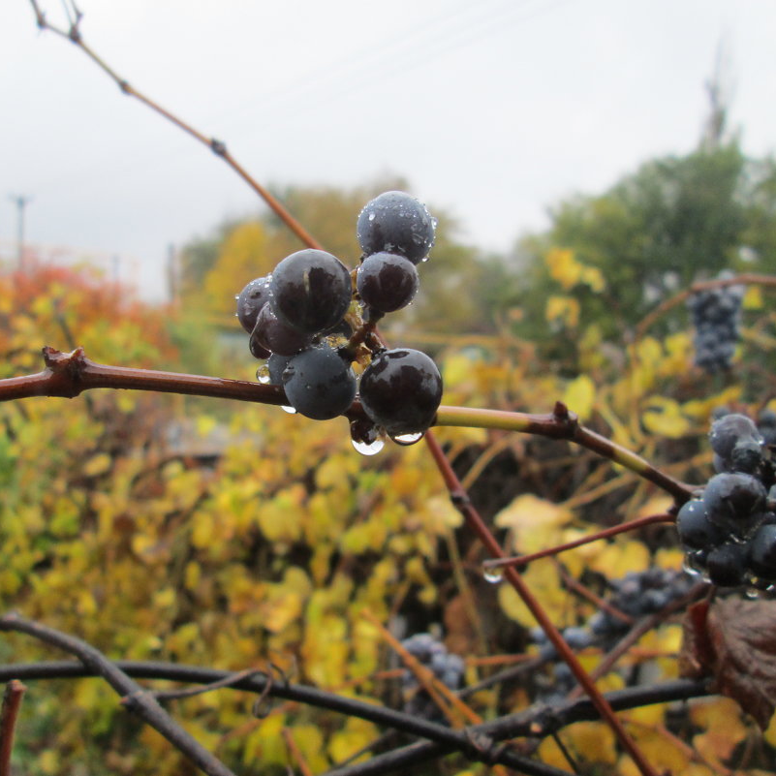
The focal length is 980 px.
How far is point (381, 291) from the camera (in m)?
0.167
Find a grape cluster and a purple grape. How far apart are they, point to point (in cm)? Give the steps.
Grape cluster: at (340, 322), depth: about 17.0 cm
Purple grape: at (401, 391), depth: about 16.3 cm
Gap in the image plane: about 1.6 cm
Depth gap = 17.0 - 16.3 = 0.7 cm
Total distance = sqrt(gap in the image plane^2 + depth gap^2) = sqrt(1.6^2 + 0.7^2) = 1.7 cm
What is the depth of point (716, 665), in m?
0.258
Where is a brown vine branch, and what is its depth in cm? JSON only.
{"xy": [578, 542], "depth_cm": 22.8}
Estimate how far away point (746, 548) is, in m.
0.222
